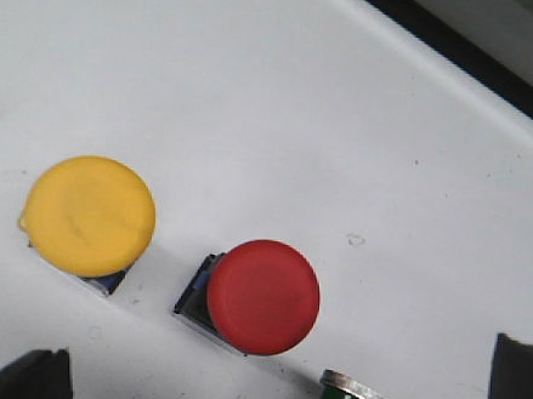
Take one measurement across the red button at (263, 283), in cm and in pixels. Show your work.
True span ≈ 3.8 cm
Endpoints: (227, 343), (286, 245)
Span in pixels = √((286 − 227)² + (343 − 245)²) = 114 px
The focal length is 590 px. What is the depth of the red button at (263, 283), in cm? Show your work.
Depth = focal length × true span / span in pixels = 590 × 3.8 / 114 = 19.7 cm
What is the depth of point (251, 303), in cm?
19.2
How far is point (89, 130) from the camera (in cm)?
26.0
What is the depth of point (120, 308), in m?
0.252
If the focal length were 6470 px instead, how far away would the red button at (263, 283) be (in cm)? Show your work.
Depth = focal length × true span / span in pixels = 6470 × 3.8 / 114 = 215.7 cm
